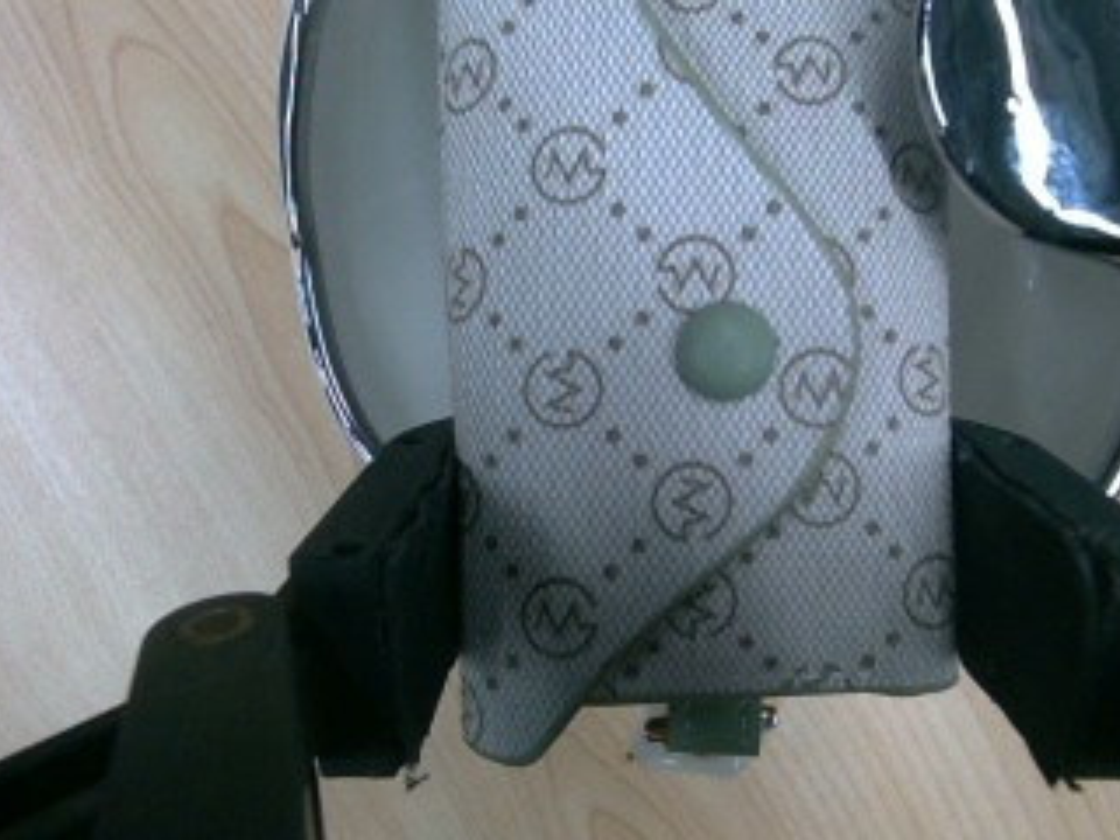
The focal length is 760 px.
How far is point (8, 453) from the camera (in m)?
0.182
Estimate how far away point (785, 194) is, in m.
0.074
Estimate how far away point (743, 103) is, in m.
0.074
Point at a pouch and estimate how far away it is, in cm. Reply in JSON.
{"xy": [687, 351], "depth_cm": 7.4}
